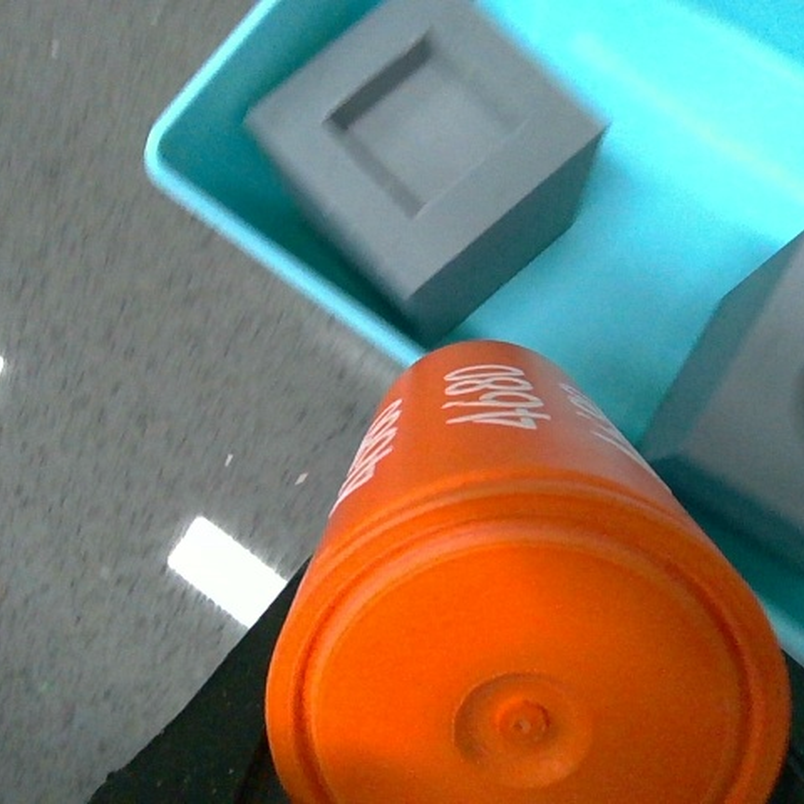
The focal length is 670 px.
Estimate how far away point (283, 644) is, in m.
0.060
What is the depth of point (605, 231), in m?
0.298
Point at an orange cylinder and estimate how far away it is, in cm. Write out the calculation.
Location: (533, 670)
Edges: (307, 572), (737, 572)
Size in the image = 737 - 307 = 430 px
Actual size ≈ 3.8 cm
Depth = focal length * actual size / size in the image = 670 * 3.8 / 430 = 5.9 cm
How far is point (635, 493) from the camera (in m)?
0.060
